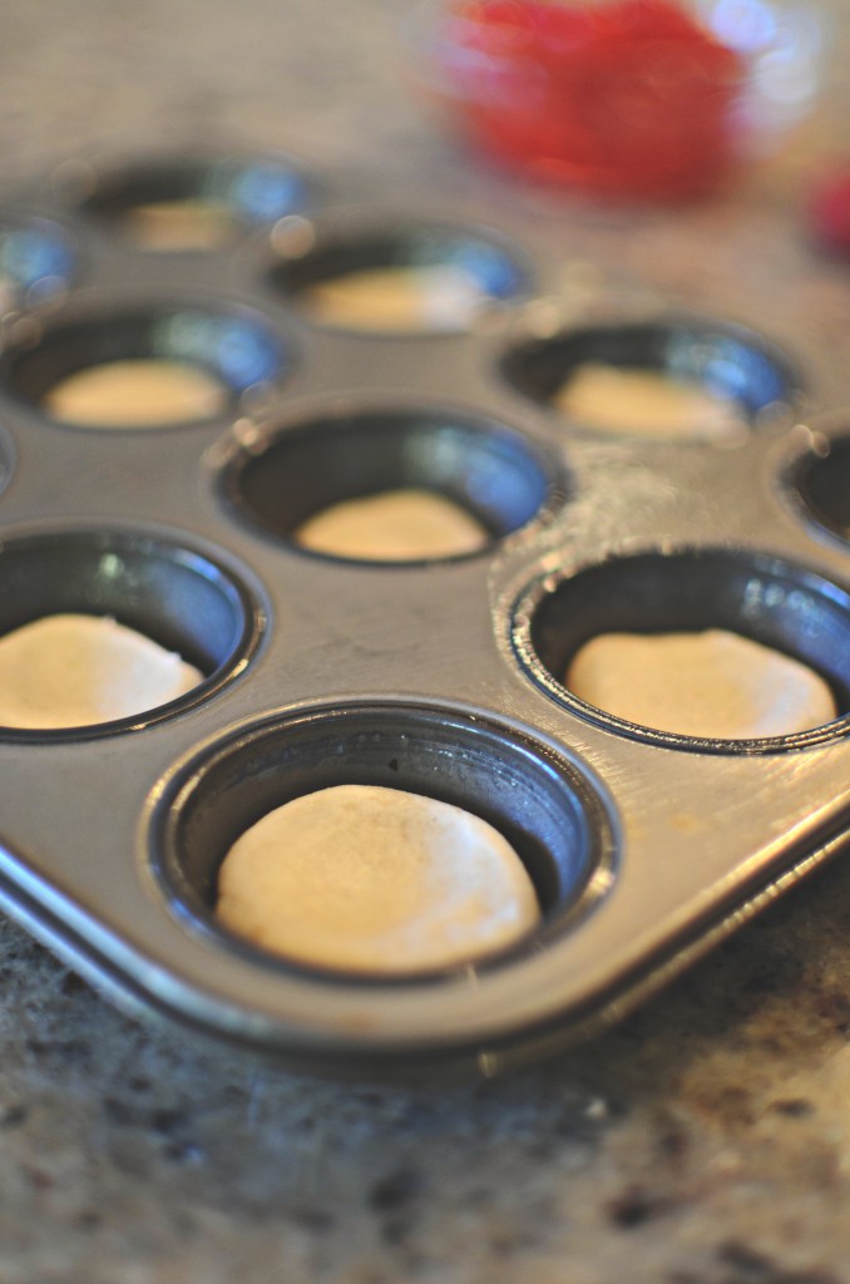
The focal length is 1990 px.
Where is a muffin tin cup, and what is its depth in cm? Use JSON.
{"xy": [405, 764], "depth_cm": 32.6}
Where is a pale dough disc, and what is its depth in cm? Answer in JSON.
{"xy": [375, 883], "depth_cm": 31.0}
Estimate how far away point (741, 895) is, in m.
0.290
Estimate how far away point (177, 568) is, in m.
0.364
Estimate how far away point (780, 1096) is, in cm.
28.4
